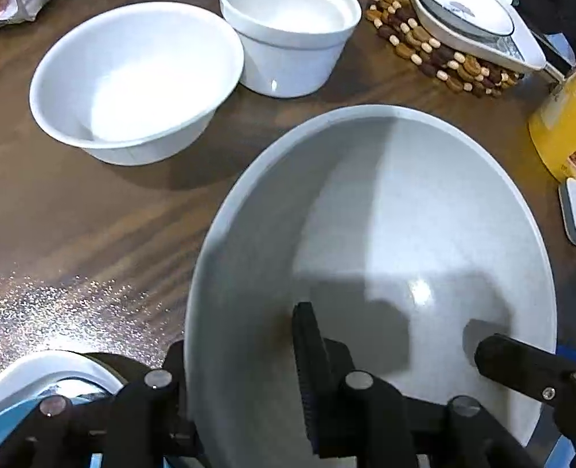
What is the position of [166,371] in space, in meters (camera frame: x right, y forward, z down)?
(-0.031, 0.082, 0.036)

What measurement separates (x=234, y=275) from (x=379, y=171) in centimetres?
6.9

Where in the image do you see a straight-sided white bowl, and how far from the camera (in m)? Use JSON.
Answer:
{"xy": [292, 21], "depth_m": 0.216}

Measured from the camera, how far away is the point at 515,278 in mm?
129

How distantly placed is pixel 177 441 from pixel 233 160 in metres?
0.159

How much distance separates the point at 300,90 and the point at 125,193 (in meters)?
0.125

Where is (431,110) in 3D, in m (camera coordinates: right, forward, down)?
(0.113, 0.246, -0.095)

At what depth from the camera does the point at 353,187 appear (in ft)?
0.436

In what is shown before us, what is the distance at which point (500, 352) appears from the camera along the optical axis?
0.386 feet

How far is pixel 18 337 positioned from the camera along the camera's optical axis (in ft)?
0.451

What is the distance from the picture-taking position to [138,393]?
0.072 metres

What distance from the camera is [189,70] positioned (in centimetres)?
20.1

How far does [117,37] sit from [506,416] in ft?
0.937

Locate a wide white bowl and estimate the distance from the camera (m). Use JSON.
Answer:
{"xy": [137, 78], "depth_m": 0.201}

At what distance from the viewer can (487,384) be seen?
0.123m

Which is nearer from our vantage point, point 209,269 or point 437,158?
point 209,269

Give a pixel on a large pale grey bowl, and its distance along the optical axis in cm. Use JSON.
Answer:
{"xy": [378, 251], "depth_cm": 14.9}

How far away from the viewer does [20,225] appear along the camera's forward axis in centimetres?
16.0

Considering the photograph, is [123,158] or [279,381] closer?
[279,381]
